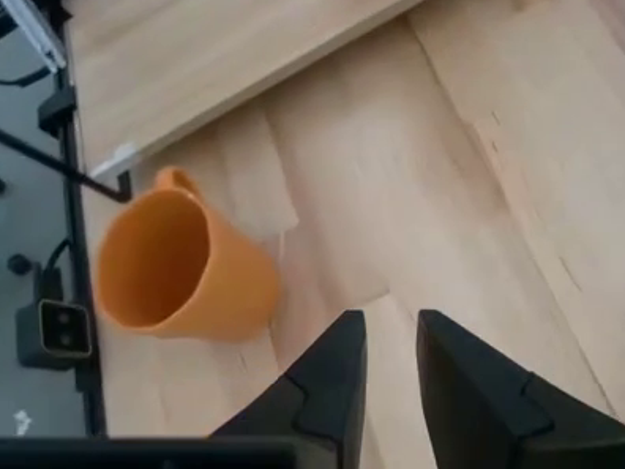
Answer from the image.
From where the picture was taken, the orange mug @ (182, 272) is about 0.37 meters away.
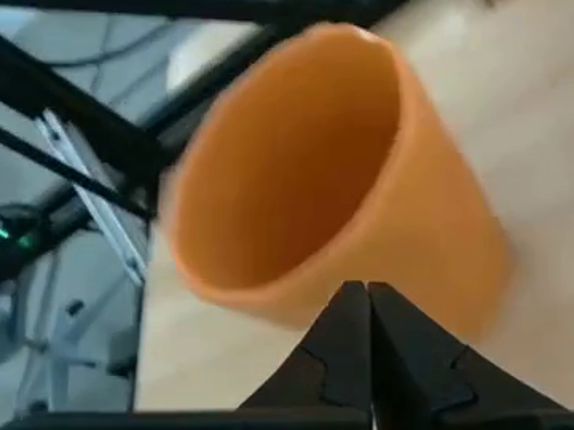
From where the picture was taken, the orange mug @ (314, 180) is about 0.18 meters away.
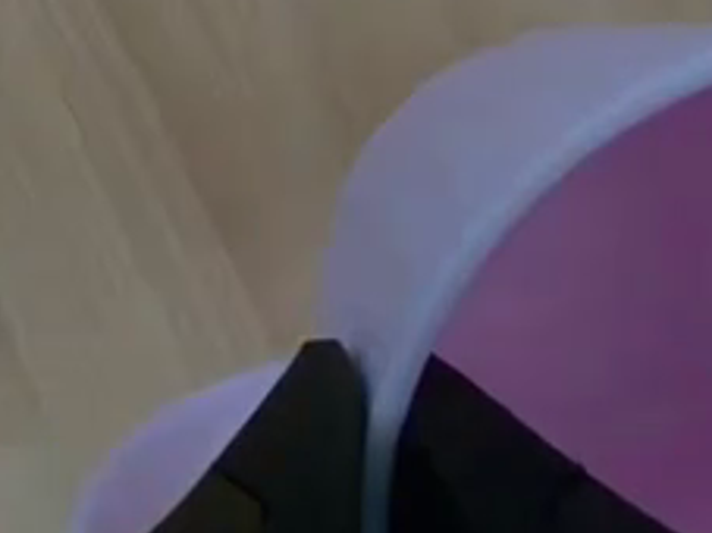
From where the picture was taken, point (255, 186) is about 0.23 meters away.
